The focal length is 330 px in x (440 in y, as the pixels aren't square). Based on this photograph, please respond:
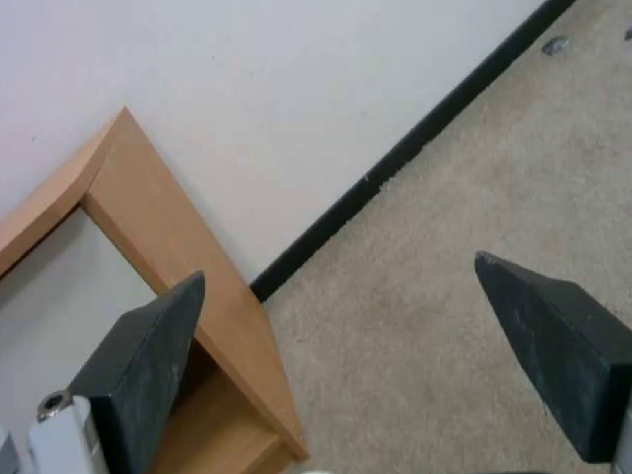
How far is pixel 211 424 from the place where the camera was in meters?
0.59

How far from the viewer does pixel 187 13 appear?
584 mm

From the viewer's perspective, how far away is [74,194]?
0.31m

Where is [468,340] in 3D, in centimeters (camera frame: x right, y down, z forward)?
(24.1, 12.2, 52.5)

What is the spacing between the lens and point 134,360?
0.264 feet

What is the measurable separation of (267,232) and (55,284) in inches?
18.29

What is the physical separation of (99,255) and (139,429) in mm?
315

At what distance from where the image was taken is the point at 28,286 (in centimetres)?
32.2

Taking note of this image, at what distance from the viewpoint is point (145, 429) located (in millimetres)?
84

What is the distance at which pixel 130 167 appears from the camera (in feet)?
1.52

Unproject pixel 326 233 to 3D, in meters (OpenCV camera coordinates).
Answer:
(0.026, -0.006, 0.833)

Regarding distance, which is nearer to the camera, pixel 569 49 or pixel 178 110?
pixel 178 110

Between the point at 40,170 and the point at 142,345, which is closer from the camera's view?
the point at 142,345

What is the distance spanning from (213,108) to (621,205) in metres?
0.71

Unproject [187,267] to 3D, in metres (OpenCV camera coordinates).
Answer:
(-0.182, 0.032, 0.469)

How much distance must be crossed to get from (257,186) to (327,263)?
0.21 metres

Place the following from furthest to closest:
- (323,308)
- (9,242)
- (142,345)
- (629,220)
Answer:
(323,308), (629,220), (9,242), (142,345)

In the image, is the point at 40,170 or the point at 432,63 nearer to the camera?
the point at 40,170

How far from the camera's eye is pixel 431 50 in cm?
77.6

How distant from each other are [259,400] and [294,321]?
0.27 meters

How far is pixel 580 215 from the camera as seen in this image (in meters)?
0.55

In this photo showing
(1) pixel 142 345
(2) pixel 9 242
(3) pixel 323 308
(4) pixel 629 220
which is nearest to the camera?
(1) pixel 142 345

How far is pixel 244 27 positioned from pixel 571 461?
693mm
